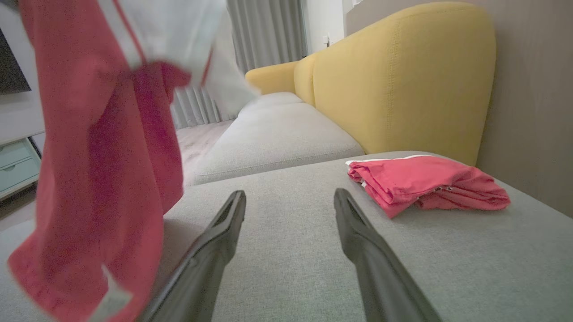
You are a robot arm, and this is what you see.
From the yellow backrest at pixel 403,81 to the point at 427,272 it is 49.4 cm.
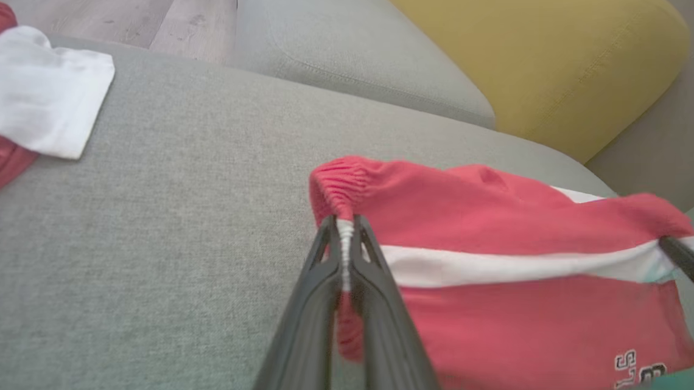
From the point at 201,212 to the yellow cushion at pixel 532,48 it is 81.7 cm.
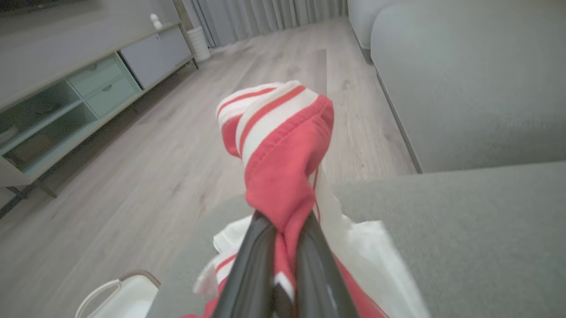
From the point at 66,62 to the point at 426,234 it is 232.0 cm.
